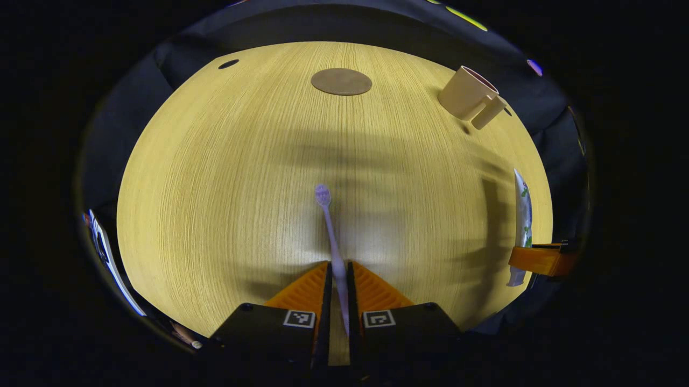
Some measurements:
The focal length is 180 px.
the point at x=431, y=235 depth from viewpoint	15.7 cm.
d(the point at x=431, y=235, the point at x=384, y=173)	8.7 cm.
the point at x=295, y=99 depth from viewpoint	18.6 cm.
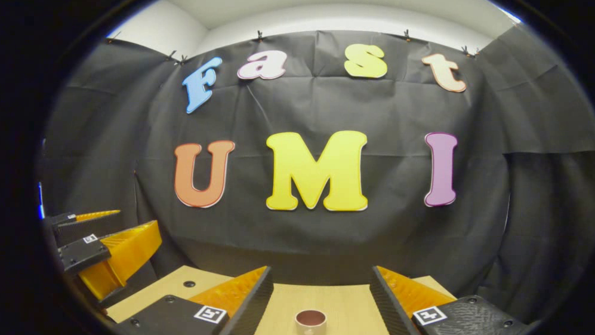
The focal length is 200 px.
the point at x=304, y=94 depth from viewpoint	78.6 cm.
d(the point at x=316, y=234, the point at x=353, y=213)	15.8 cm.
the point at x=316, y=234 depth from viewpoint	63.8 cm.
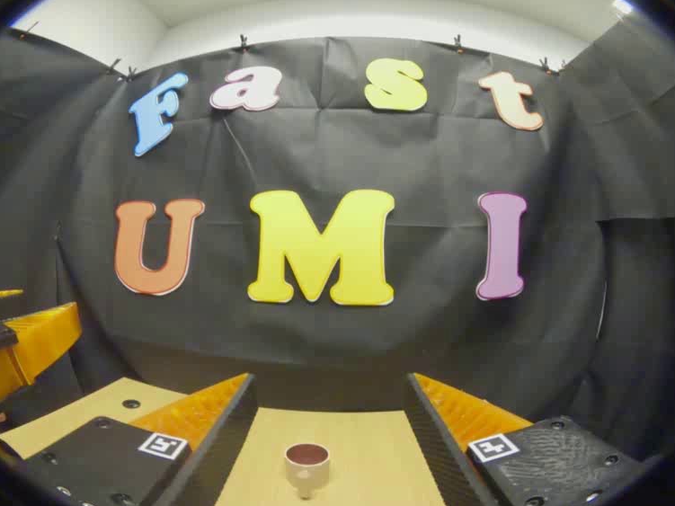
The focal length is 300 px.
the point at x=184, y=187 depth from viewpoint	78.1 cm.
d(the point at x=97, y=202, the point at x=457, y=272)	120.1 cm.
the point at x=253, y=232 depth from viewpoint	75.1 cm.
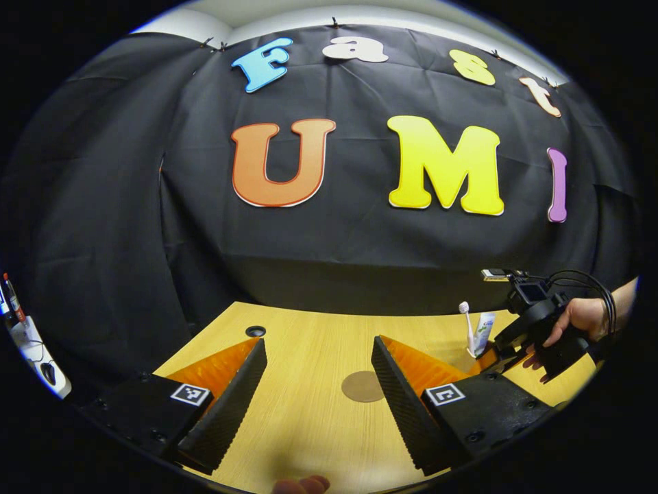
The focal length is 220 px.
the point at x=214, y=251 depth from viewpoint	62.5 cm.
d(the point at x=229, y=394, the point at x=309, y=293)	56.0 cm.
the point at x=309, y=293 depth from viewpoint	62.5 cm.
